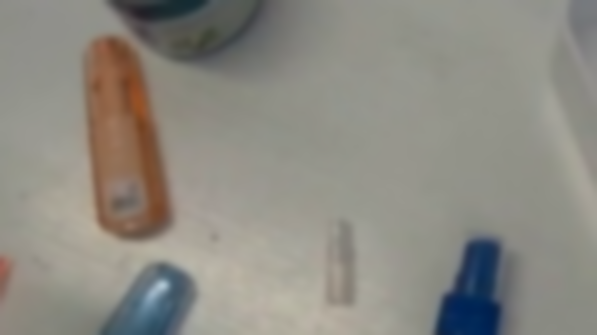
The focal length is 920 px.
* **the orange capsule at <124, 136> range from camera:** 0.372 m
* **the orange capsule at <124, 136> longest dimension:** 0.088 m
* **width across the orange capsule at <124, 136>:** 0.028 m
